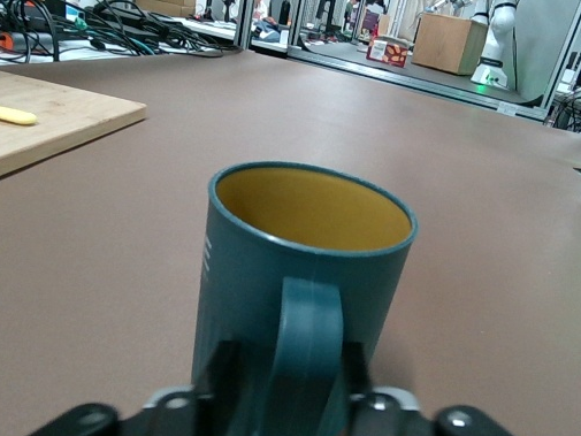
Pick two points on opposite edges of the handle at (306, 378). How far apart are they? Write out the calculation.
True size ≈ 1.7 cm
Edges: (272, 372), (333, 384)
Size in pixels = √((333 - 272)² + (384 - 372)²) = 62 px
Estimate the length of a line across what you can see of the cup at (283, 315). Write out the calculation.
True size ≈ 6.5 cm
Edges: (199, 308), (382, 324)
Size in pixels = √((382 - 199)² + (324 - 308)²) = 184 px
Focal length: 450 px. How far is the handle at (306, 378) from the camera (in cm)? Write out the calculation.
Depth = focal length · true size / size in pixels = 450 · 1.7 / 62 = 12.3 cm
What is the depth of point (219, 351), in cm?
14.8
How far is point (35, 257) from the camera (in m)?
0.256
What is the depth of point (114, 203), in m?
0.336
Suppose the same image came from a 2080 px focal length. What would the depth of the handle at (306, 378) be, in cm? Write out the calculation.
Depth = focal length · true size / size in pixels = 2080 · 1.7 / 62 = 57.0 cm
